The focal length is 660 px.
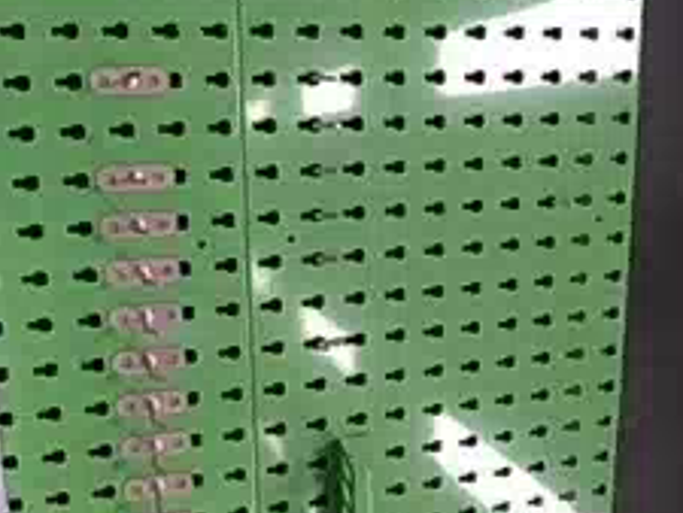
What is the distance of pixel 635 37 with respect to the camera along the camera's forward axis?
2.715ft

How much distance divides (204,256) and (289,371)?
168 mm

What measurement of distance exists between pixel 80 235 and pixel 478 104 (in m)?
0.470

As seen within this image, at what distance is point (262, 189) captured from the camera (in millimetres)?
712

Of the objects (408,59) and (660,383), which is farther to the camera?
(660,383)

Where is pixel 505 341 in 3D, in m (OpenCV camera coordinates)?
(0.201, 0.106, 0.841)

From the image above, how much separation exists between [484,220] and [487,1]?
0.819ft

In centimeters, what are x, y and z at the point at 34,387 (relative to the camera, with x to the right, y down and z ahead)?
(-32.7, 13.9, 66.8)

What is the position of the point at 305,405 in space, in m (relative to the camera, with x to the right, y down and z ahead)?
(-0.045, 0.175, 0.770)

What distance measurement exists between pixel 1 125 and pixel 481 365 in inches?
24.14

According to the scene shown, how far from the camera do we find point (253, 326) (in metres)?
0.734

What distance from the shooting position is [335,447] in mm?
780

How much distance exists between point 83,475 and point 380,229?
433 millimetres

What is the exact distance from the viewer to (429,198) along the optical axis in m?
0.776

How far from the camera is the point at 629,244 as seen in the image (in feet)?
3.145

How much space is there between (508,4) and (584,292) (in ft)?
1.205

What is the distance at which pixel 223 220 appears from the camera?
72.4cm

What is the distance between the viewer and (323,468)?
2.596 feet

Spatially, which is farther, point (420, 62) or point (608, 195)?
point (608, 195)

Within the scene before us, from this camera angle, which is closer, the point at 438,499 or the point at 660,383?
the point at 438,499

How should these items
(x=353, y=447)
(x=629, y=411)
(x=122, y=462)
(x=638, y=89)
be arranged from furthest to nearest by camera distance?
(x=629, y=411)
(x=638, y=89)
(x=353, y=447)
(x=122, y=462)

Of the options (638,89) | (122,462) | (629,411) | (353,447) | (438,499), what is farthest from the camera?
(629,411)

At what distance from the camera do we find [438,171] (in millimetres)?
780
